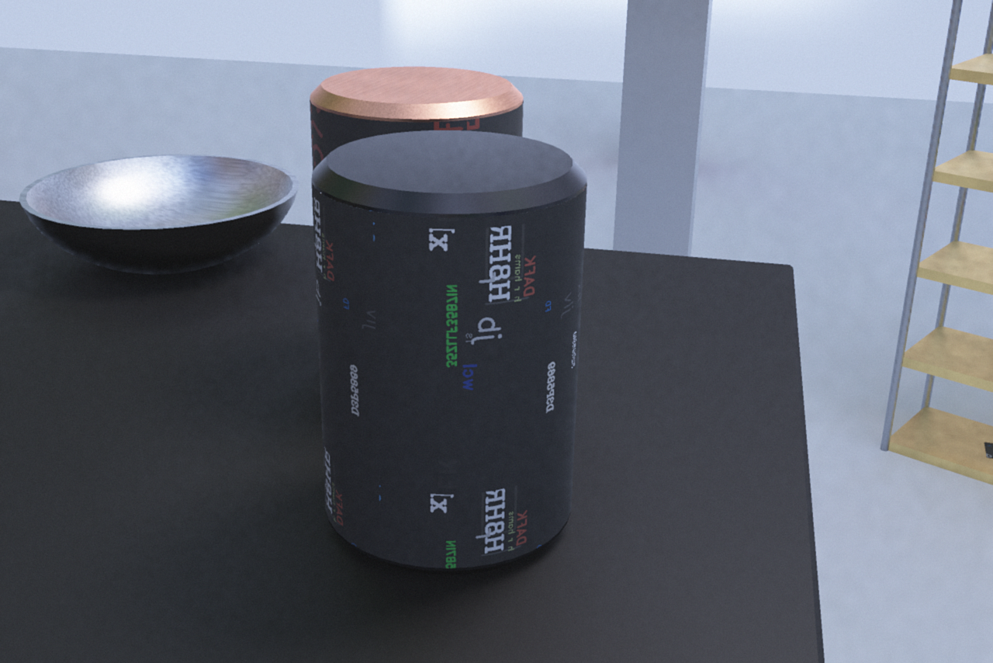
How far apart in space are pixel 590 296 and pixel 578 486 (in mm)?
169

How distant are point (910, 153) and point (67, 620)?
3.758 m

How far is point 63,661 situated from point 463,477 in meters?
0.110

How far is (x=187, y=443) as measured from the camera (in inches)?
15.72

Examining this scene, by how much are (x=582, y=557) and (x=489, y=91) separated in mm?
161

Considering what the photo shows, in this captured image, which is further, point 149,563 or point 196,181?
point 196,181

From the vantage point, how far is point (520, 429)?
316 millimetres

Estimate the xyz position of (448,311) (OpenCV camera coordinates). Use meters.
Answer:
(-0.012, -0.005, 0.297)

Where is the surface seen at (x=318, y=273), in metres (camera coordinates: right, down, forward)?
(-0.048, -0.015, 0.318)

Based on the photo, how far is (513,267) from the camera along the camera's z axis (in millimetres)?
296

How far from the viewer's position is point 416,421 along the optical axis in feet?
1.015

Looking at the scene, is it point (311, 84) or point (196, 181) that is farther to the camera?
point (311, 84)

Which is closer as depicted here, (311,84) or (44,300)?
(44,300)

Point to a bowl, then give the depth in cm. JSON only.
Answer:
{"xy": [160, 204], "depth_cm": 61.0}

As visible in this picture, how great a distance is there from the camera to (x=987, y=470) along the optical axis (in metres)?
1.828

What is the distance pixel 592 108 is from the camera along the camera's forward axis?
4.260 m

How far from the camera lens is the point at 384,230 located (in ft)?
0.957

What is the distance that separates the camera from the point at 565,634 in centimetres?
30.8
